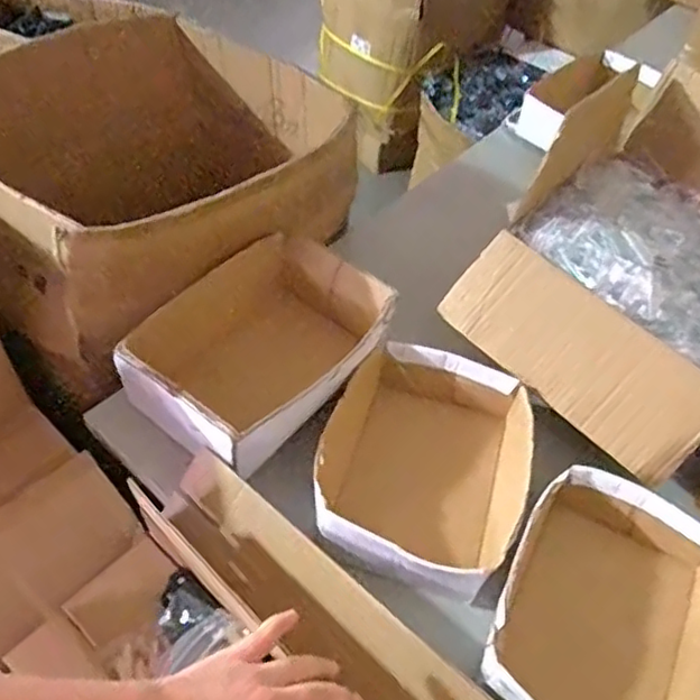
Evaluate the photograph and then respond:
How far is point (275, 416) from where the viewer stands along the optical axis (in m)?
0.672

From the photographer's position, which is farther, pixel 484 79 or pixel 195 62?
pixel 484 79

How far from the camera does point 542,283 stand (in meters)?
0.766

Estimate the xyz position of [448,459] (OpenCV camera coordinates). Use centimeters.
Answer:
(10.4, 11.6, 74.2)

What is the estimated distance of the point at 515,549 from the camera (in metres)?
0.617

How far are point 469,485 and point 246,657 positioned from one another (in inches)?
12.72

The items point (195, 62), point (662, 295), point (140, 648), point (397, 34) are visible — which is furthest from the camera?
point (397, 34)

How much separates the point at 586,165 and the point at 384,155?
1.528m

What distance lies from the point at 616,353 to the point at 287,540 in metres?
0.381

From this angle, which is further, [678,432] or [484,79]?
[484,79]

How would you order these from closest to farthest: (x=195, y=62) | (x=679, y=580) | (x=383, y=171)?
1. (x=679, y=580)
2. (x=195, y=62)
3. (x=383, y=171)

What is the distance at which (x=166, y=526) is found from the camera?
0.672 meters

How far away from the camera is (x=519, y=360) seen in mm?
749

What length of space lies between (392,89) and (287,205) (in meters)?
1.359

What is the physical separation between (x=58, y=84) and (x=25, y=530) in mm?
657

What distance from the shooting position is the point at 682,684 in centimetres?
60.7

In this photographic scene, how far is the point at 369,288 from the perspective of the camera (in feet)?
2.678

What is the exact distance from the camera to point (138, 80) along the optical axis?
1071mm

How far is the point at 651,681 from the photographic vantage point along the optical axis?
2.001ft

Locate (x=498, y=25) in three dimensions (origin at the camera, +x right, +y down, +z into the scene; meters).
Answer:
(0.428, -0.936, 2.013)

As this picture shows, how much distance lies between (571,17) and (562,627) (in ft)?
6.187

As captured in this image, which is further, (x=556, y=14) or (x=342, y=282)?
(x=556, y=14)

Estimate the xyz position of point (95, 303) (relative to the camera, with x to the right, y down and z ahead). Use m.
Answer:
(-0.281, -0.051, 0.772)
